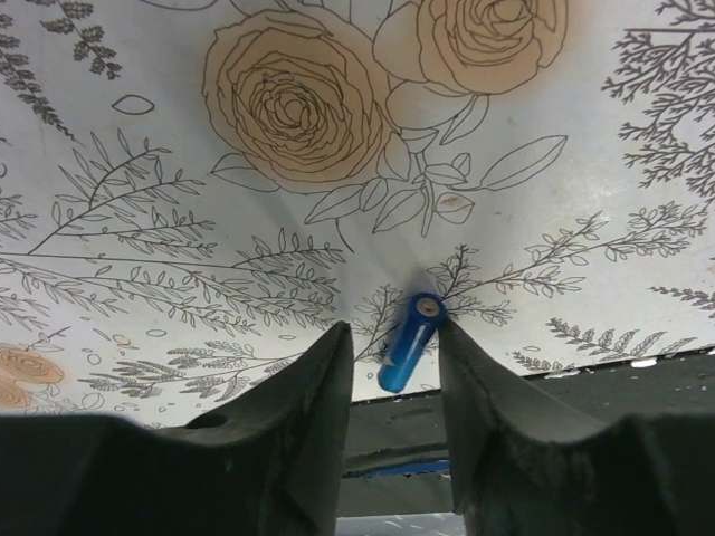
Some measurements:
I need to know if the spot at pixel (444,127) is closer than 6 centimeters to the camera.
No.
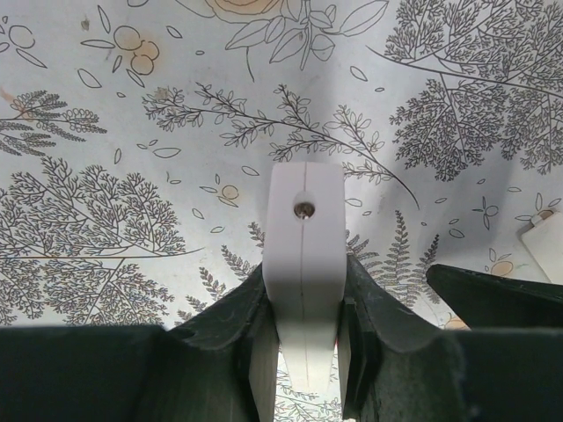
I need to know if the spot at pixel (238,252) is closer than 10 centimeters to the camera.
No.
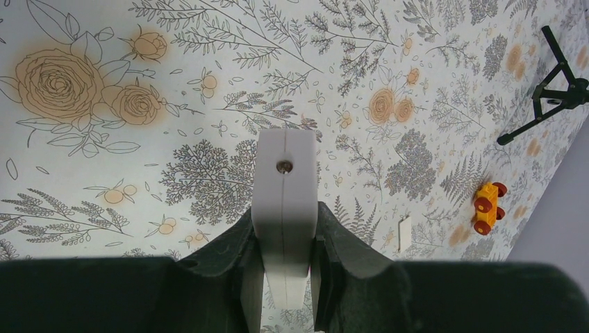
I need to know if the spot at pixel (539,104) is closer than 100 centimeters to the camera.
Yes.
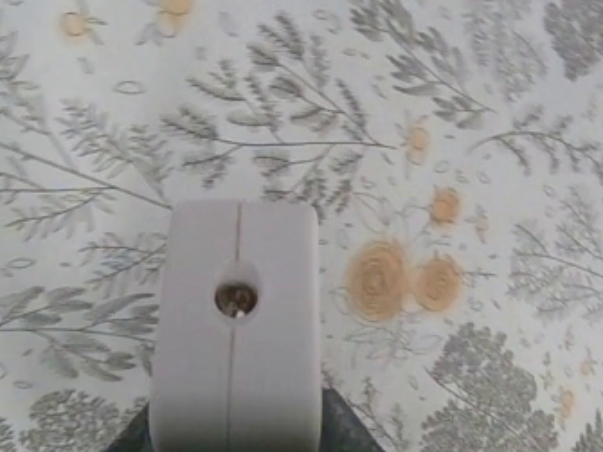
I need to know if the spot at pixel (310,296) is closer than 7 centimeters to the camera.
No.
